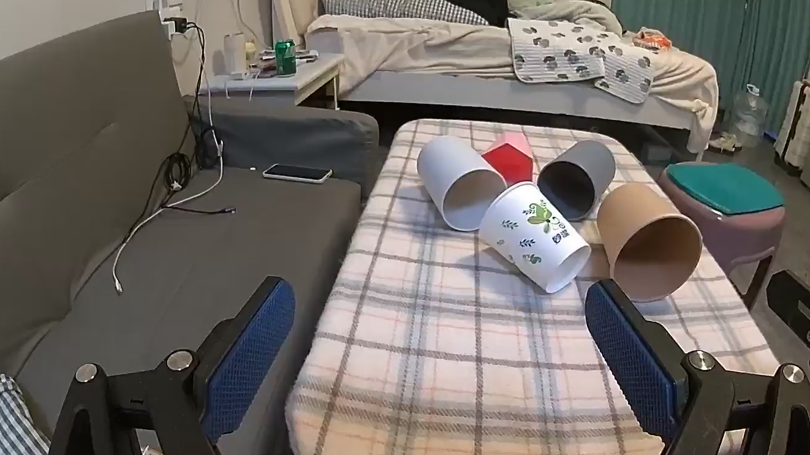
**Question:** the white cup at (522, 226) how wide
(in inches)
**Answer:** 2.2 inches

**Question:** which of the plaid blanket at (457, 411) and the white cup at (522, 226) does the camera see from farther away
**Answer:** the white cup

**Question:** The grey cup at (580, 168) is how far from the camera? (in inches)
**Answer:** 14.9 inches

